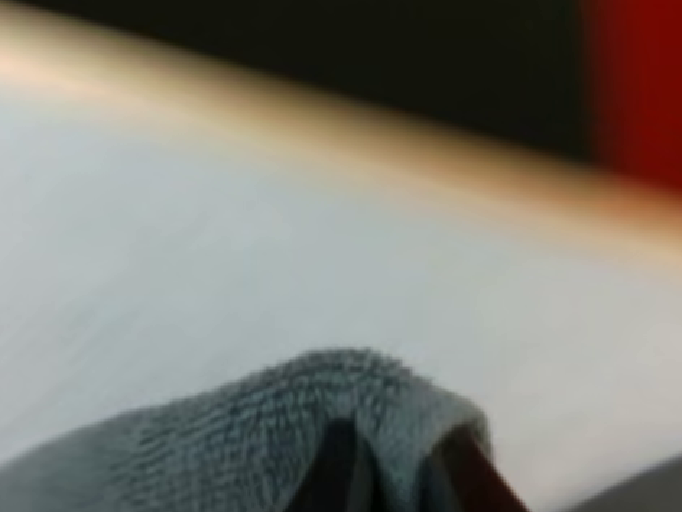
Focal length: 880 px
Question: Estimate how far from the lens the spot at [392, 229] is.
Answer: In camera coordinates, the spot at [392, 229] has a depth of 0.549 metres.

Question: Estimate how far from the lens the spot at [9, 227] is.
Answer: In camera coordinates, the spot at [9, 227] has a depth of 0.539 metres.

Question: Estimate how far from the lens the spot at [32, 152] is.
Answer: In camera coordinates, the spot at [32, 152] has a depth of 0.575 metres.

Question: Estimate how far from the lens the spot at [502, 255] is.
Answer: In camera coordinates, the spot at [502, 255] has a depth of 0.541 metres.

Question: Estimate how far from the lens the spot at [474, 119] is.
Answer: In camera coordinates, the spot at [474, 119] has a depth of 0.762 metres.

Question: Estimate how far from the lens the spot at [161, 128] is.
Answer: In camera coordinates, the spot at [161, 128] has a depth of 0.593 metres.

